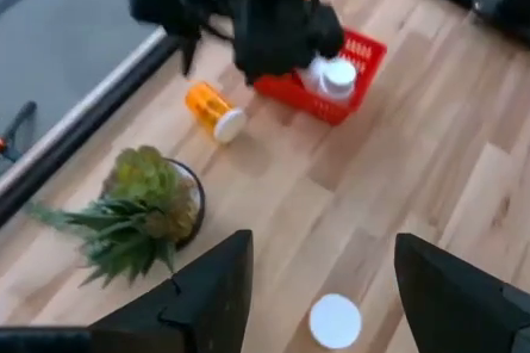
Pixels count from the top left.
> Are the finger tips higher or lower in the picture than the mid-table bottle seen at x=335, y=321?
higher
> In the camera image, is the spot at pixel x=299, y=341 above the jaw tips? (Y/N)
N
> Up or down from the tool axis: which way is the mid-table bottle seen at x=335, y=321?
down
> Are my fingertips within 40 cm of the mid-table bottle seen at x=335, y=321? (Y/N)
Y
